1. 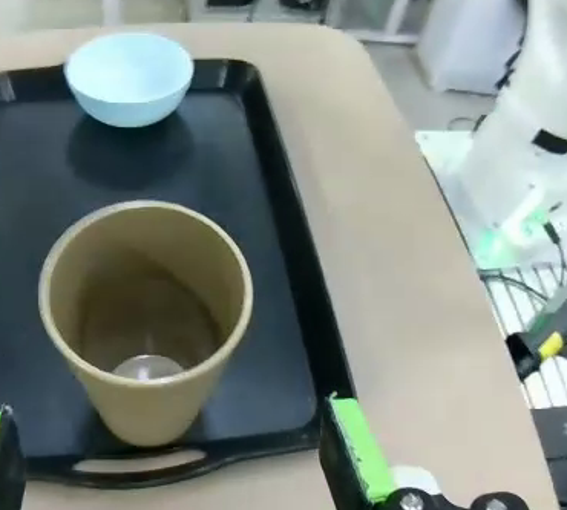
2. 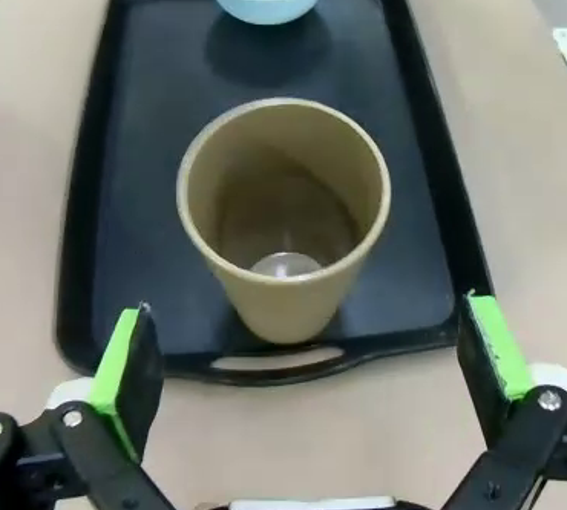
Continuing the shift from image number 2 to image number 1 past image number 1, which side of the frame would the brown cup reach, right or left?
Left.
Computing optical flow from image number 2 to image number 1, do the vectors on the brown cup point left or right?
Left.
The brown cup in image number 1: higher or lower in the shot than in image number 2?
Lower.
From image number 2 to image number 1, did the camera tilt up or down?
Up.
